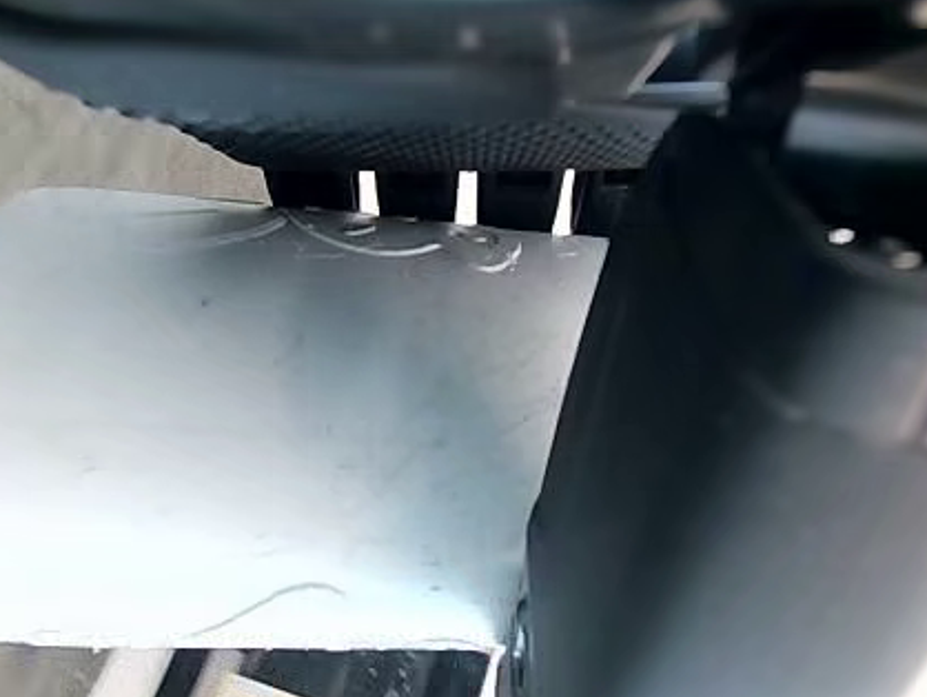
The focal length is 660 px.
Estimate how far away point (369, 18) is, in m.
0.047
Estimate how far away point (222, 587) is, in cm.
8.6
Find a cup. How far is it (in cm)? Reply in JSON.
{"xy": [238, 427], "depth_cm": 8.3}
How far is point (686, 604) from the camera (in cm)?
5.1
